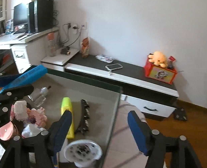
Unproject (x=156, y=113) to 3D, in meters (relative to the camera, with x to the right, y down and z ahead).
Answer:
(0.577, 0.317, 0.994)

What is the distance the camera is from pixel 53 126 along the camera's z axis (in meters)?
0.08

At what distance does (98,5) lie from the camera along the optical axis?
2.710 feet

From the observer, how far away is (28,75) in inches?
5.03

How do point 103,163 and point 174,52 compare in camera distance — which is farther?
point 174,52

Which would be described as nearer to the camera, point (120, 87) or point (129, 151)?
point (129, 151)

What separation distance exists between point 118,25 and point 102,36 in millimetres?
208

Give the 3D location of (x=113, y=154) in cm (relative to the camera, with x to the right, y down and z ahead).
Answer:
(2.1, 13.6, 16.5)

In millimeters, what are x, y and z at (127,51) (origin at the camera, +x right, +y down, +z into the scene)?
(261, -351, 1068)

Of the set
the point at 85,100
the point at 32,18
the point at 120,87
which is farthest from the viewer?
the point at 32,18

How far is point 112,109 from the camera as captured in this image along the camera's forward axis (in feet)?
0.82

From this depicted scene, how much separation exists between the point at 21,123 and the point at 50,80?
0.509ft

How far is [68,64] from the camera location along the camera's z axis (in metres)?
0.98

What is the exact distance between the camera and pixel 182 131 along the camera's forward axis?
3.039 feet

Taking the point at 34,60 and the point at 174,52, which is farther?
the point at 174,52

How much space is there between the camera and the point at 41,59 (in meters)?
0.93

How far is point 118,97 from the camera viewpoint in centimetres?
24.7

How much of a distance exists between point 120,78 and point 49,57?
0.76 metres

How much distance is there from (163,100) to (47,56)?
1.31 metres

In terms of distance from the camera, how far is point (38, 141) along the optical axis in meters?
0.06

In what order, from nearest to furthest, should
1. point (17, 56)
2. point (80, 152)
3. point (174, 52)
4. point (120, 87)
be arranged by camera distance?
1. point (80, 152)
2. point (120, 87)
3. point (17, 56)
4. point (174, 52)

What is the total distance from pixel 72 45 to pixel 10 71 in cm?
140.9

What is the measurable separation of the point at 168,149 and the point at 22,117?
0.755 ft
